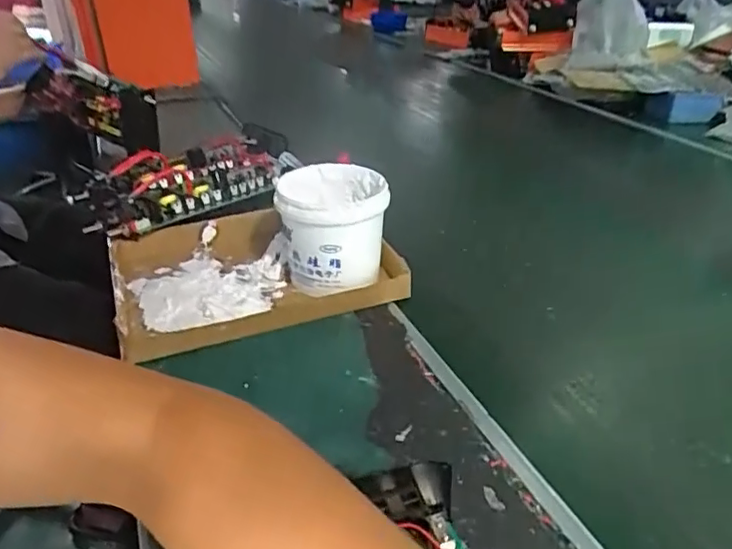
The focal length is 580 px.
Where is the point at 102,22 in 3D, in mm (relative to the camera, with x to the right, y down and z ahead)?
(-640, -613, 1421)

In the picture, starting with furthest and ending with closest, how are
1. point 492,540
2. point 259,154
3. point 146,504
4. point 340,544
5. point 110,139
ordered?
point 110,139 > point 259,154 > point 492,540 > point 146,504 > point 340,544

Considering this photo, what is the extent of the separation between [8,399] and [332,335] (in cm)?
37.3

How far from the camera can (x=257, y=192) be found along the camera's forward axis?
2.663 ft

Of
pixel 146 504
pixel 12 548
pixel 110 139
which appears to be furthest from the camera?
pixel 12 548

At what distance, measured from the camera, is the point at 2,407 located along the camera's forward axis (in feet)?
0.863

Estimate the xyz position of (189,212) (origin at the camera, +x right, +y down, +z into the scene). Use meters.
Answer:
(-0.229, -0.080, 0.757)

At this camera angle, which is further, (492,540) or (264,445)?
(492,540)

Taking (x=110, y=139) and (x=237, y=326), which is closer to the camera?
(x=237, y=326)

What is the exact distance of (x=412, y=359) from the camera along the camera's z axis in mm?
581

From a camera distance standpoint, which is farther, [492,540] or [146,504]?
[492,540]

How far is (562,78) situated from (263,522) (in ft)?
4.566

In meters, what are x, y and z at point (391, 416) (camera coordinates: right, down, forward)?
(0.022, 0.122, 0.500)

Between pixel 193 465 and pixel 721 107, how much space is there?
135.8 centimetres

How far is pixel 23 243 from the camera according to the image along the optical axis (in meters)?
1.103

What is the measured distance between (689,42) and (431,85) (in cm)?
70.4

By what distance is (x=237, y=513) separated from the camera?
28.1cm

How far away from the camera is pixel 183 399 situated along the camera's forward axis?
33.1 cm

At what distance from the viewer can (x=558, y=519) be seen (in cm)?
42.0

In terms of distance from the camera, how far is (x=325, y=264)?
2.073ft

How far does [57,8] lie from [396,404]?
1496 mm

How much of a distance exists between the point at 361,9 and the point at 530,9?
2.914 ft

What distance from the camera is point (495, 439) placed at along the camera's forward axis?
486 mm
